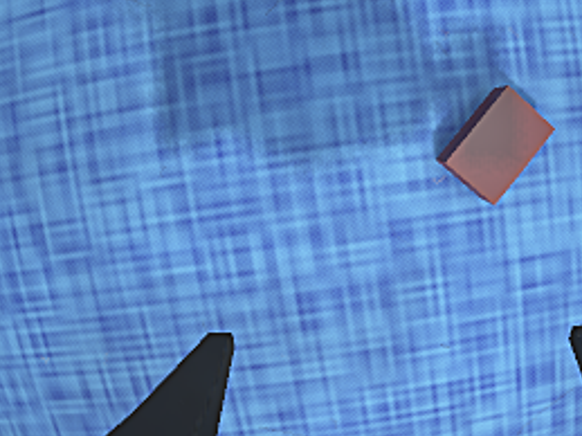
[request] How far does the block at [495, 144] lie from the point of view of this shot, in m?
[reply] I'd estimate 0.179 meters.
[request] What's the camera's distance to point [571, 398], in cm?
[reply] Roughly 21.1 centimeters.
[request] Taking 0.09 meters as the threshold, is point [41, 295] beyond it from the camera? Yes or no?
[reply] yes
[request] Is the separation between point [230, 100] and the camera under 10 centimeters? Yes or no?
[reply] no
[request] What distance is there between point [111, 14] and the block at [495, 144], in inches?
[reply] I get 5.8 inches.
